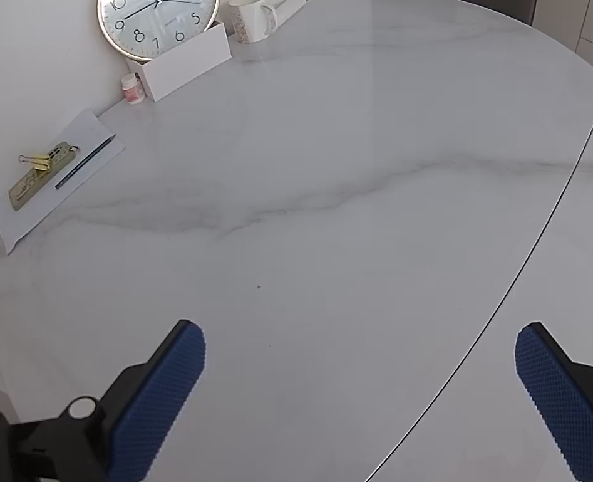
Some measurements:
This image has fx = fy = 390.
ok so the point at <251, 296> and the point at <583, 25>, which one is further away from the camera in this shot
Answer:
The point at <583, 25>.
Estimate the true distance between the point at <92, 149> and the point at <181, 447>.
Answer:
Roughly 53.9 centimetres.
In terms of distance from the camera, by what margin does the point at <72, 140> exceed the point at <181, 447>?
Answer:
Roughly 33.0 centimetres.
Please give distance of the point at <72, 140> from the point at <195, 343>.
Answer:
Roughly 72.4 centimetres.
